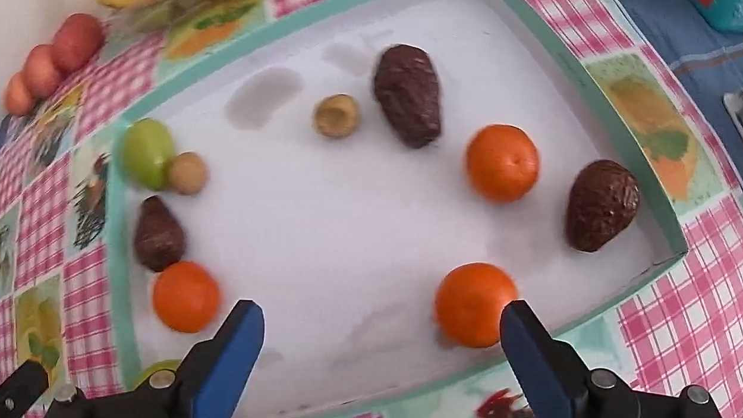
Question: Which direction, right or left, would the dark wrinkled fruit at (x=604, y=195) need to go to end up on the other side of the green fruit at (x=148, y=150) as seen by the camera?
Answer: left

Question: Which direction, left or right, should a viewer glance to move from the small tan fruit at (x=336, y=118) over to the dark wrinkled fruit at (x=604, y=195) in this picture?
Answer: right

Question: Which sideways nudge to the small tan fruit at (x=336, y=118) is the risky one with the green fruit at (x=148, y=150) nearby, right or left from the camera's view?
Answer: left

